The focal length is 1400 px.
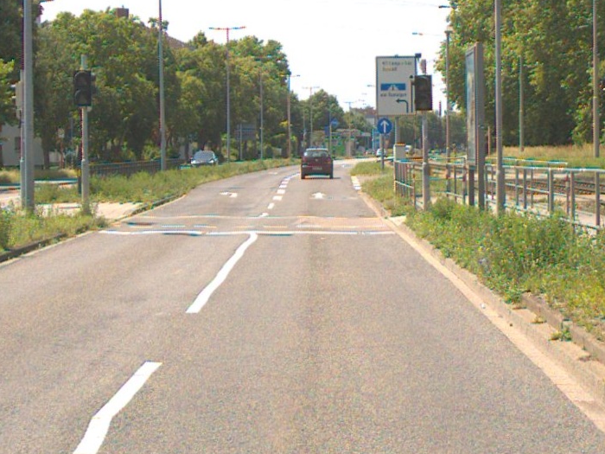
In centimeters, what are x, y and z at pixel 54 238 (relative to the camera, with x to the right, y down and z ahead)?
(-398, 17, 2268)

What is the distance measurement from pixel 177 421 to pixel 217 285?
7.61 m

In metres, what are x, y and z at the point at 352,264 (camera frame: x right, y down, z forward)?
(0.65, 0.46, 18.43)

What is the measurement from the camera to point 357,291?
48.5 feet

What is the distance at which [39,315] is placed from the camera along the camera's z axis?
1270cm

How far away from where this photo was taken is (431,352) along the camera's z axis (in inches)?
414

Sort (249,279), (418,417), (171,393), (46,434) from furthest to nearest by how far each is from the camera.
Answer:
(249,279) → (171,393) → (418,417) → (46,434)

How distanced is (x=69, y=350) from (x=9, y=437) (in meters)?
3.33

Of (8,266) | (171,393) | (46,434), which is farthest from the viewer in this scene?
(8,266)

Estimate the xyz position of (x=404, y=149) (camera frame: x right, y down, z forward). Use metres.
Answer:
(2.94, -2.14, 40.23)

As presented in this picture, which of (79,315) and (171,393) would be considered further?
(79,315)

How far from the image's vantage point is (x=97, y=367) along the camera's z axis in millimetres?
9793

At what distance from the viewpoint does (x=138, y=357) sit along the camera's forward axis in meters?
10.1

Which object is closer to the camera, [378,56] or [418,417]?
[418,417]

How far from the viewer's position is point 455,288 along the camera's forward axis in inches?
582

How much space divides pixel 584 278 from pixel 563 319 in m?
1.36

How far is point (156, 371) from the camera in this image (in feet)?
31.4

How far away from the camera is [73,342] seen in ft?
36.3

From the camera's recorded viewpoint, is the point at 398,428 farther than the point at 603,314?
No

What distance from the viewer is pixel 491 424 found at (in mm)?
7730

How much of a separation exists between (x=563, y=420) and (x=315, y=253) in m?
12.2

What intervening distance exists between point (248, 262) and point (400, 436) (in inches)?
439

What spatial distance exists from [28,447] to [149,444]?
0.61 m
